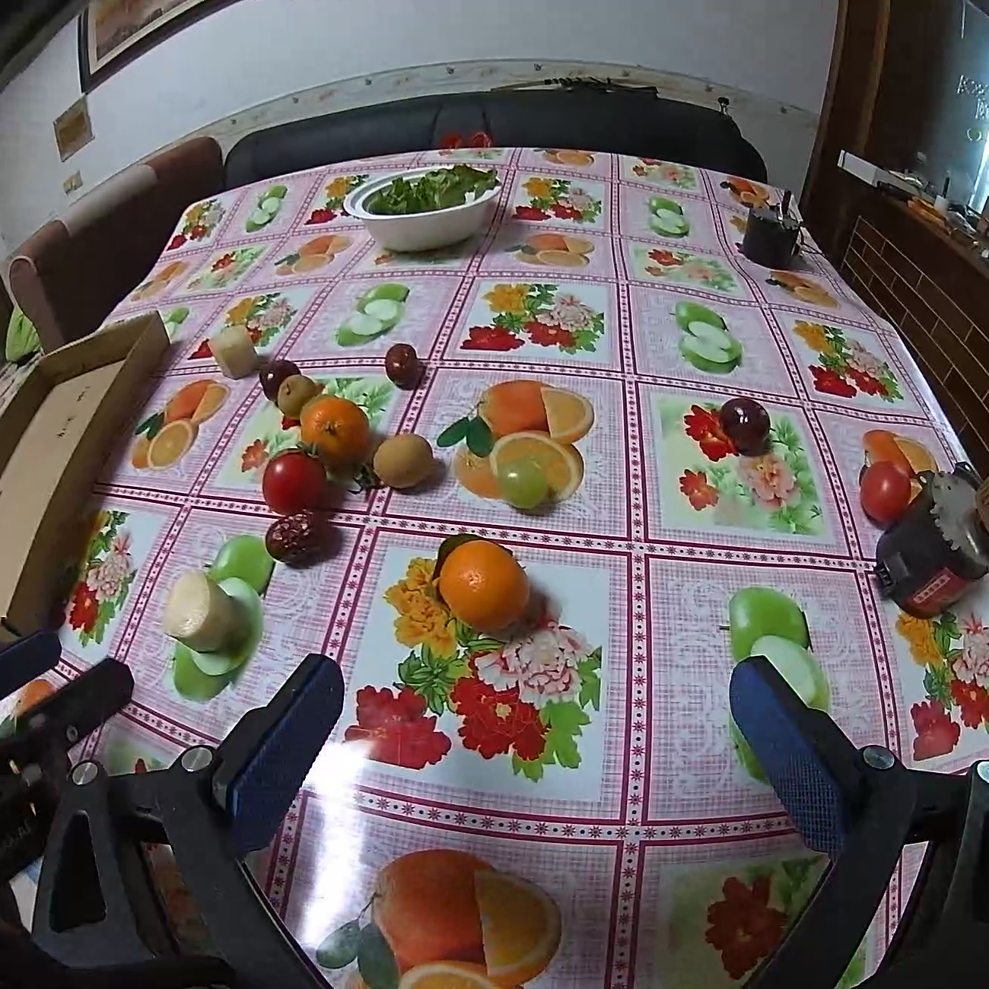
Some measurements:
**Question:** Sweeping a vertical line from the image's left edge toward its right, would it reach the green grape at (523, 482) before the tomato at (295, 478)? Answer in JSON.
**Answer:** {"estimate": "no"}

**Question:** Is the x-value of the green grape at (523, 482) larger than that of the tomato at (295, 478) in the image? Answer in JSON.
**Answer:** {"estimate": "yes"}

